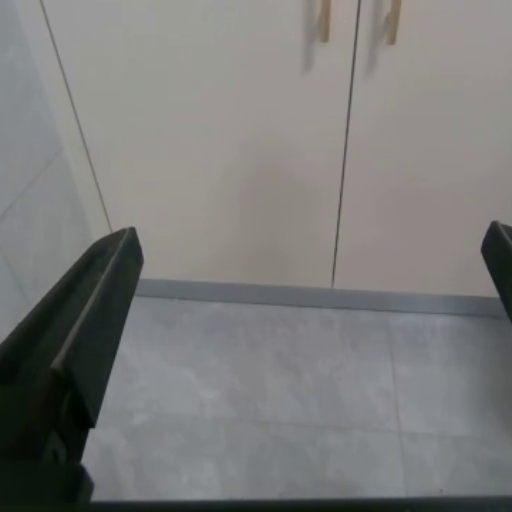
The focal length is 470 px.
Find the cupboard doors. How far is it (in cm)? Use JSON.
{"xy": [253, 128], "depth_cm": 67.4}
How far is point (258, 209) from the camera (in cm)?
77.4
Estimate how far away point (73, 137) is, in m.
0.696
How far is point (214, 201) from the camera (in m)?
0.767
